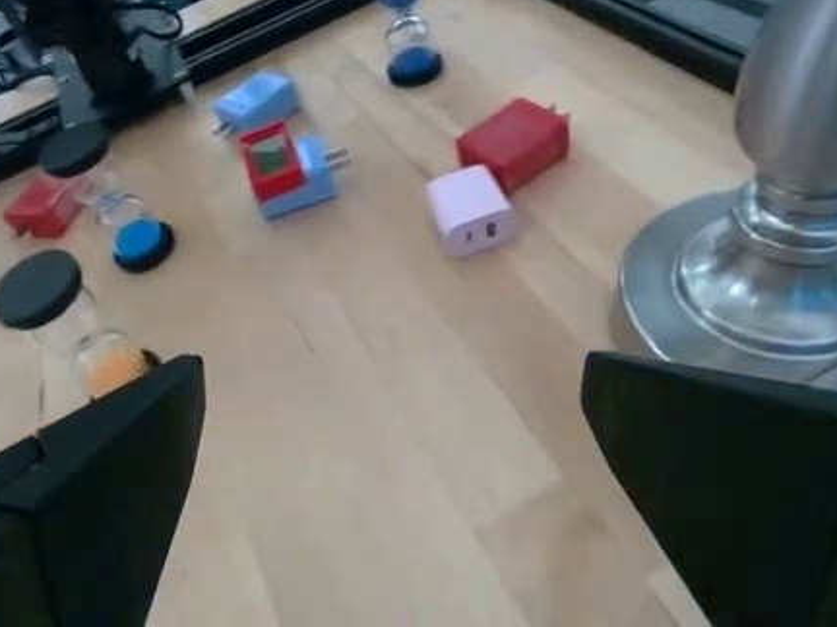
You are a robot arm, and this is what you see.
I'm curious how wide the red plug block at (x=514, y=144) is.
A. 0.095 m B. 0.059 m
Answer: B. 0.059 m
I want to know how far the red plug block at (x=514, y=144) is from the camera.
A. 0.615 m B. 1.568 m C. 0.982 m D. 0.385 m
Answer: D. 0.385 m
